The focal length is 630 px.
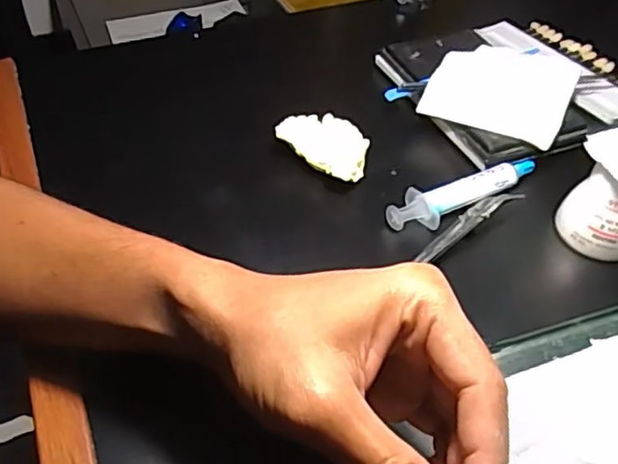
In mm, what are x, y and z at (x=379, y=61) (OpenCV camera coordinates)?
(58, -144, 527)

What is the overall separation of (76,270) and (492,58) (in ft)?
1.23

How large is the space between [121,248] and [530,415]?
20.9 cm

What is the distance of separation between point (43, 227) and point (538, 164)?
0.33m

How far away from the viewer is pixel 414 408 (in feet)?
0.90

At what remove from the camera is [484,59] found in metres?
0.51

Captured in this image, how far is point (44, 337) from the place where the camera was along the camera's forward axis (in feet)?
1.00

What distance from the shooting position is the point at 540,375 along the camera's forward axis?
0.33 meters

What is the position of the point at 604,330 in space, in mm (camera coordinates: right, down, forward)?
(157, 52, 355)

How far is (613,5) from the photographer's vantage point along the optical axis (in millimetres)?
662

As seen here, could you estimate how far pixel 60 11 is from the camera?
3.425ft

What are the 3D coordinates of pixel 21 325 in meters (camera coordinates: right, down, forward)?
(-0.143, 0.046, 0.303)

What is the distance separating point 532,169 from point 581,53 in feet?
0.59

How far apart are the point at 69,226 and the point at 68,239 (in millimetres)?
10

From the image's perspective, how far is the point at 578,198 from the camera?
0.40 m

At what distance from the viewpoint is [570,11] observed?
664 mm

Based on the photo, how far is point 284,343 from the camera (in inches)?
9.10
